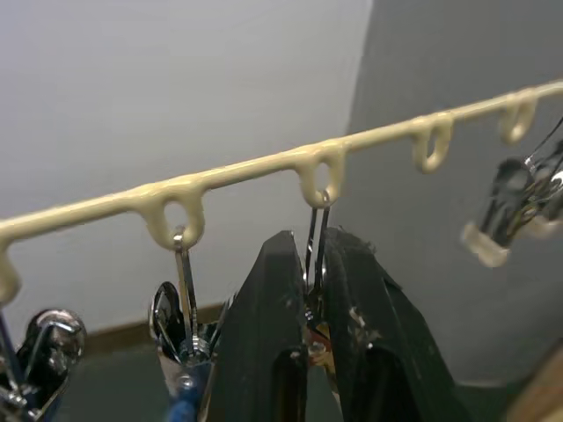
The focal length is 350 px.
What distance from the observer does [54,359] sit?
107mm

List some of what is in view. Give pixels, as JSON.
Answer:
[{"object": "metal clip", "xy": [314, 251]}]

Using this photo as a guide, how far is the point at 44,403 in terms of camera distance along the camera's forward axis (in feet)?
0.346

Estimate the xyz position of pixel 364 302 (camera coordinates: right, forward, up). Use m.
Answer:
(0.018, 0.067, -0.019)

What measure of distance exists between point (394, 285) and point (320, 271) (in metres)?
0.020

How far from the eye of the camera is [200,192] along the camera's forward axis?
0.095m

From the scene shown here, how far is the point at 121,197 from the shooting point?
0.297 feet

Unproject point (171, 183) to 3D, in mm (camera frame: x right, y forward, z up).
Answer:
(-27, 92, 7)

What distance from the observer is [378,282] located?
0.073 meters

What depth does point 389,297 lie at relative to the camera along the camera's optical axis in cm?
7.0

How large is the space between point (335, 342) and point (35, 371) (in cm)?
9.3

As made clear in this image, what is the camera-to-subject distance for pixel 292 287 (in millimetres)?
72

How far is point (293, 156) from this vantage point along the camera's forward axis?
3.84 inches
